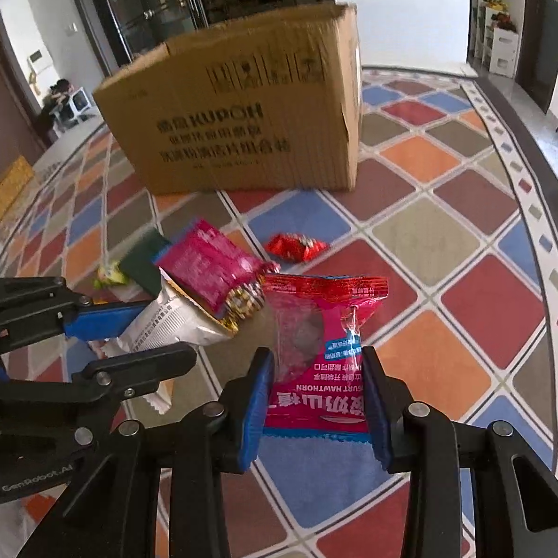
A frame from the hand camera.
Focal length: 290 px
Q: If the image is covered over from the bottom upward, is the pink packet seen at (317, 391) hidden before the small red candy seen at (291, 247)?
A: yes
Q: Pulling a blind down over this picture from the top, which disappears first: the small red candy seen at (291, 247) or the pink packet seen at (317, 391)?
A: the small red candy
